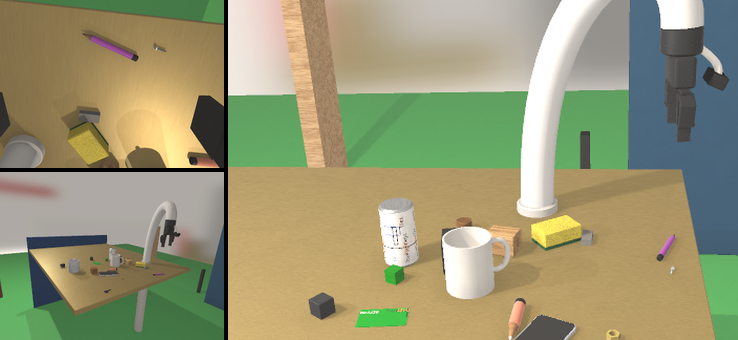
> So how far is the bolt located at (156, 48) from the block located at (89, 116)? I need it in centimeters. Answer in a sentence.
The segment joining the bolt located at (156, 48) and the block located at (89, 116) has a length of 19.1 centimeters.
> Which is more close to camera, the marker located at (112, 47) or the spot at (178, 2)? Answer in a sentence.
Of the spot at (178, 2) and the marker located at (112, 47), the one nearer the lens is the marker located at (112, 47).
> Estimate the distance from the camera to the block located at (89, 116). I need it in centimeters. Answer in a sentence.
The distance from the camera to the block located at (89, 116) is 36.6 centimeters.
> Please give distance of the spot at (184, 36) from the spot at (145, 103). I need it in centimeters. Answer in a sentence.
The real-world distance between the spot at (184, 36) and the spot at (145, 103) is approximately 14.8 centimeters.
